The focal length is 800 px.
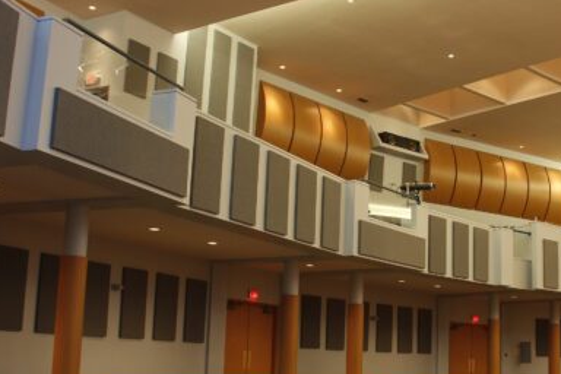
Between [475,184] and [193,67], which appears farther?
[475,184]

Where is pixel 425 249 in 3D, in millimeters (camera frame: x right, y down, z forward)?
(2581, 1100, 14018)

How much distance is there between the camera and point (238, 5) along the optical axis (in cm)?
1070

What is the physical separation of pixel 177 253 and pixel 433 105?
7172 millimetres

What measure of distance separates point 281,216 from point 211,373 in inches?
149

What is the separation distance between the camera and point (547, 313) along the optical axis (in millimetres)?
20219

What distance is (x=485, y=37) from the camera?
1245cm

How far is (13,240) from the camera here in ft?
33.8

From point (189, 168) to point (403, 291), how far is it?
982 centimetres

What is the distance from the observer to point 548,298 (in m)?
18.4

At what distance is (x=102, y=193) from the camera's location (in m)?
8.46

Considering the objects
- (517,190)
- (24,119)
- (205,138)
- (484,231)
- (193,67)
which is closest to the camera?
(24,119)

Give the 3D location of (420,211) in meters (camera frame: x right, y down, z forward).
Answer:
(2.47, 0.42, 14.02)

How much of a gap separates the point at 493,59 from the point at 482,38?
853 mm

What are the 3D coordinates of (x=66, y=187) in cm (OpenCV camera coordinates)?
(-215, 1, 829)

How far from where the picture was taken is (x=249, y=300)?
14245mm

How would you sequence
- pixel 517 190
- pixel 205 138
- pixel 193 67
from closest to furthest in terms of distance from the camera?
pixel 205 138 < pixel 193 67 < pixel 517 190

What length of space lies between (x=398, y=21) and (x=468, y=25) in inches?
42.2

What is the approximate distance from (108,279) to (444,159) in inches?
358

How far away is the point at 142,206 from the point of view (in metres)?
8.87

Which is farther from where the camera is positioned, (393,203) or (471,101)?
(471,101)

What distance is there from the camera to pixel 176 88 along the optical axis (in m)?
8.66

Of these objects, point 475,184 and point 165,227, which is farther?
point 475,184
